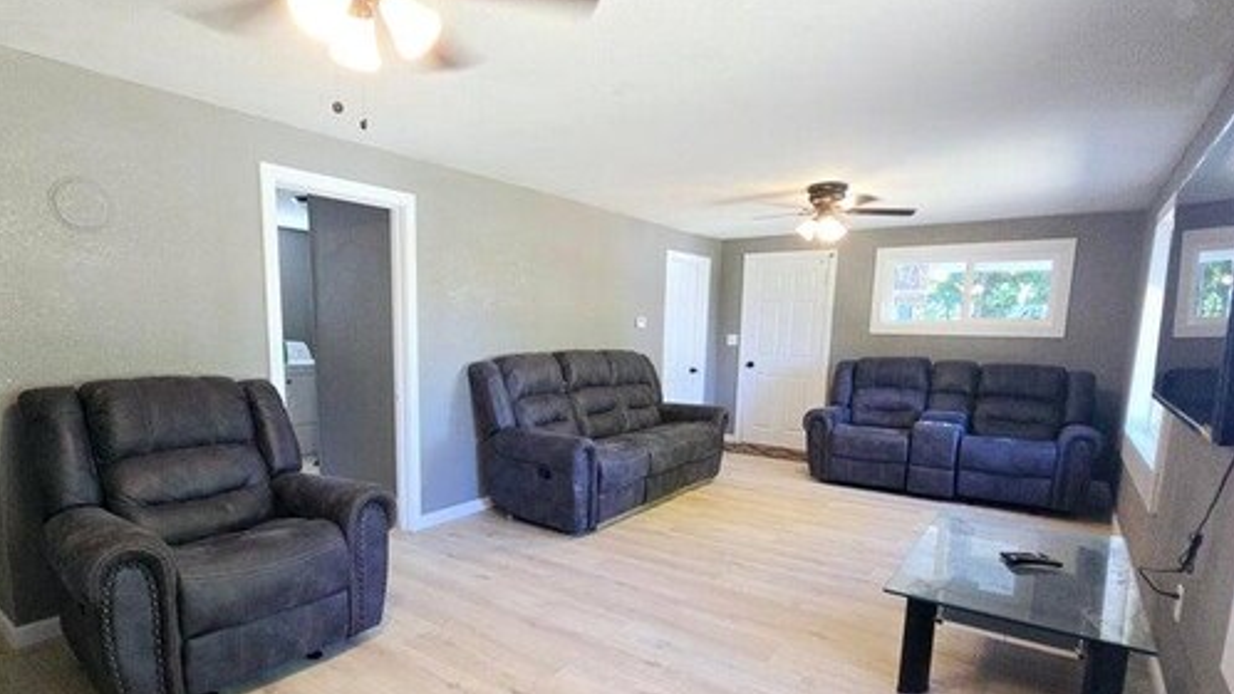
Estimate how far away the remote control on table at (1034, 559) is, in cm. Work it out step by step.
Endpoints: (1000, 559), (1061, 561)
Actual size ≈ 24.4 cm
Size in the image = √((1061 - 1000)² + (561 - 559)²) = 61 px
Focal length ≈ 640 px
Depth = focal length · actual size / size in the image = 640 · 24.4 / 61 = 256.0 cm
